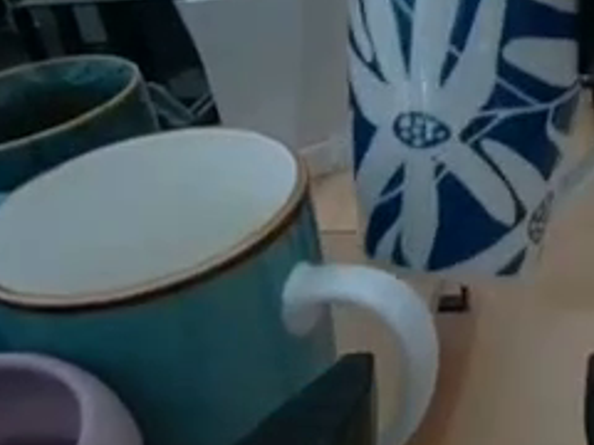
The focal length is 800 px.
[request] Measure the straight-line distance from the spot at pixel [35, 270] to the spot at pixel [293, 127]. Give it in cm. Just the number.
[reply] 36.2
[request] How far is the spot at pixel [496, 332] away from the spot at pixel [528, 409] in cm? Just the number.
[reply] 5.7
[request] How far is the spot at pixel [211, 426] from me, looking through this camera in cm? Just the number.
[reply] 21.0
[request] Is the spot at pixel [528, 409] farther from the camera than the spot at pixel [533, 63], or is it the other way around?
[reply] spot at pixel [528, 409]
